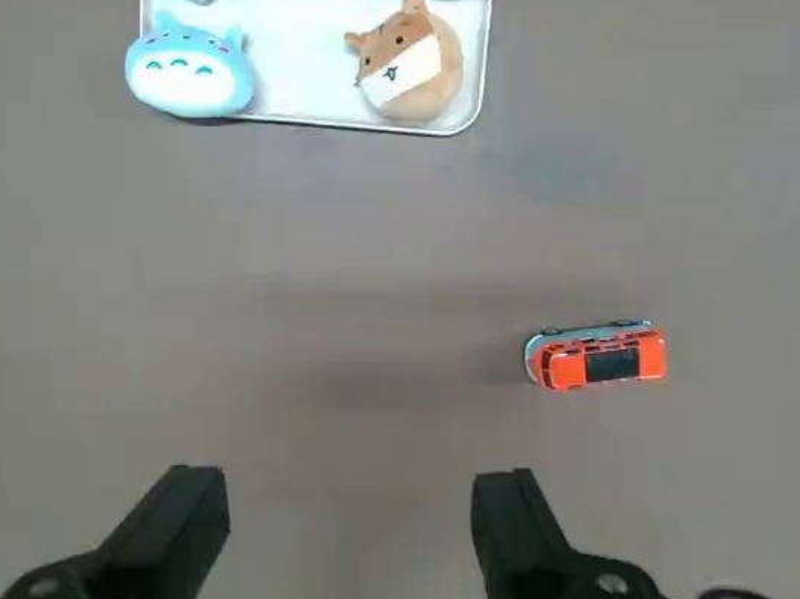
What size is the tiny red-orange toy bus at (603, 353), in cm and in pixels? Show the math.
True size ≈ 12.8 cm
Endpoints: (525, 363), (665, 346)
Apparent size = √((665 − 525)² + (363 − 346)²) = 141 px
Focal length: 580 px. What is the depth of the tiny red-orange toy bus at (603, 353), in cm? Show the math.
Distance = focal length × true size ÷ apparent size = 580 × 12.8 ÷ 141 = 52.7 cm
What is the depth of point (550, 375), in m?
0.526
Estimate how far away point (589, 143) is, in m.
0.536
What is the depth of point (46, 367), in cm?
56.3
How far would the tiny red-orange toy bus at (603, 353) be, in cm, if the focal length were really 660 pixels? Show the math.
Distance = focal length × true size ÷ apparent size = 660 × 12.8 ÷ 141 = 59.9 cm
